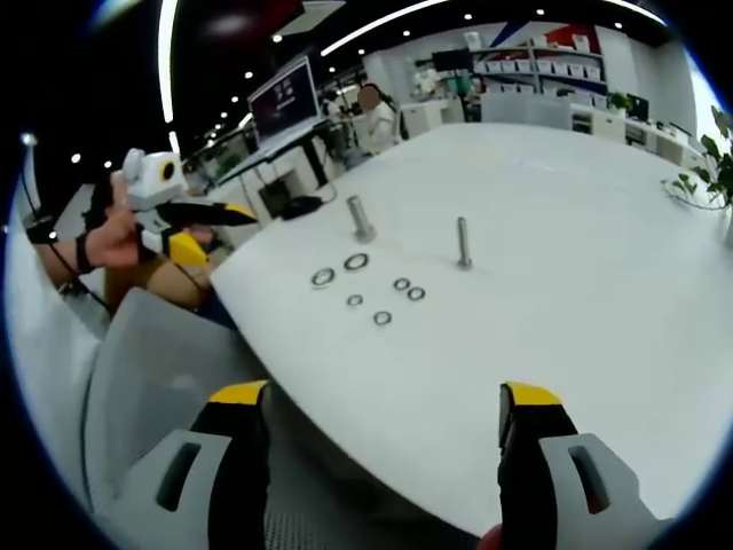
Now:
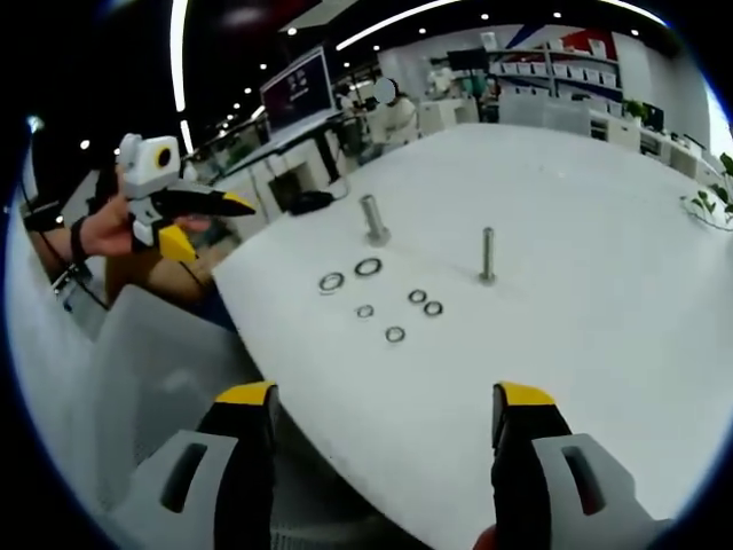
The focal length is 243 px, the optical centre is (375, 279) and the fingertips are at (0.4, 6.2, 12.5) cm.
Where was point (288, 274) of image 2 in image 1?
[282, 273]
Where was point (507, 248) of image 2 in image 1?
[487, 238]
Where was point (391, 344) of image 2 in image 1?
[379, 327]
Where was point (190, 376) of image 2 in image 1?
[194, 372]
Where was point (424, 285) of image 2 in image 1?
[407, 274]
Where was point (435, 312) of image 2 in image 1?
[418, 297]
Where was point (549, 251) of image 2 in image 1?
[525, 238]
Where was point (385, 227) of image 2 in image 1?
[371, 225]
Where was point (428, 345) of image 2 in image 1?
[413, 327]
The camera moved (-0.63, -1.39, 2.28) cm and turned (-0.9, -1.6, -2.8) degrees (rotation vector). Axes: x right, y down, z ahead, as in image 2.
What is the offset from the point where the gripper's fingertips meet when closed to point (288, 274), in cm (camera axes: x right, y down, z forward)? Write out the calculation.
Same point in image 1: (282, 273)
Lens distortion: small
Corrected for the turn = (282, 273) rotated by (0.9, 1.6, 2.8) degrees = (290, 265)
Parallax in y = 265 − 274 = -9 px, too small to triangulate
Depth ≈ 34.6 cm
Right of the camera ≈ -13.0 cm
Down from the camera ≈ -0.8 cm
Offset = (right, down, depth) − fingertips = (-13.0, -0.8, 34.6) − (0.4, 6.2, 12.5) = (-13.4, -7.0, 22.1) cm
Between the fingers? no
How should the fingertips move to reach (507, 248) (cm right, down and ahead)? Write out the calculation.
Same point in image 1: (487, 238)
Lens distortion: too large to triangulate
Depth ≈ 25.6 cm
Right of the camera ≈ 15.7 cm
Down from the camera ≈ -3.7 cm
Offset = (right, down, depth) − fingertips = (15.7, -3.7, 25.6) − (0.4, 6.2, 12.5) = (15.3, -9.9, 13.1) cm
Between the fingers? no
